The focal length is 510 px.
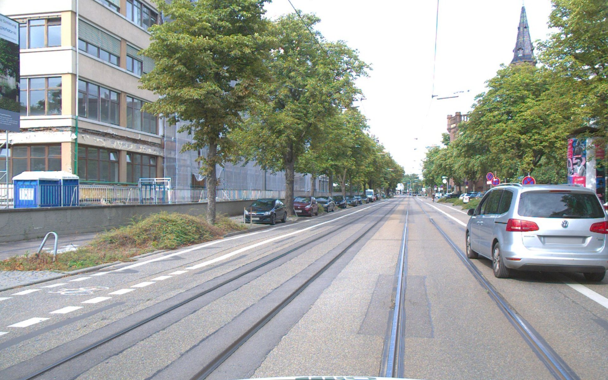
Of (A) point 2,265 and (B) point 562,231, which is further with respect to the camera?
(A) point 2,265

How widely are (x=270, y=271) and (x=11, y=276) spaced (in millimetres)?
5423

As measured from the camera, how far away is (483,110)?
38.5 metres

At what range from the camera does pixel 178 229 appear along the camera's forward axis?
663 inches

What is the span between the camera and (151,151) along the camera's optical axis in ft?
140

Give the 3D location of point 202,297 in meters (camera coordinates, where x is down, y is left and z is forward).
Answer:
(1.58, 1.61, 7.70)

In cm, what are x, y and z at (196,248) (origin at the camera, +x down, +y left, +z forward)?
(180, 345, 1569)

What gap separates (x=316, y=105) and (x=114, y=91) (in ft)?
53.3

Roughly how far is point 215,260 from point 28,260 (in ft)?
14.1

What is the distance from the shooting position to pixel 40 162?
38.6 m

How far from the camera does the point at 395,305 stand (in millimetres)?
7151

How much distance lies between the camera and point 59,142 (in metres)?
32.8

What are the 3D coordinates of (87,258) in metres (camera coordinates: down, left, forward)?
(1.71, 5.57, 12.85)

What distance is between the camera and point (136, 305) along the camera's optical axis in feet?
24.1

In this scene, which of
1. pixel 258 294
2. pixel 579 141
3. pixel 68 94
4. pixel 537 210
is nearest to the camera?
pixel 258 294

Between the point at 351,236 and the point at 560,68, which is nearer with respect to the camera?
the point at 351,236

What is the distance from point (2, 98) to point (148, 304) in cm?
1229

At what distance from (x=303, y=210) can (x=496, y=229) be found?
28566 mm

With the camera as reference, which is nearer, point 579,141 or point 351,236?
point 351,236

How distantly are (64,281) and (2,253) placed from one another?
4.81 meters

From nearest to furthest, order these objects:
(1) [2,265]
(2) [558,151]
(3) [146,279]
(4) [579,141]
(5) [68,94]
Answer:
(3) [146,279]
(1) [2,265]
(4) [579,141]
(5) [68,94]
(2) [558,151]

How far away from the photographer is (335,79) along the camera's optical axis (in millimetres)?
33200

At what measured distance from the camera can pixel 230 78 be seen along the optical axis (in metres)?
21.9
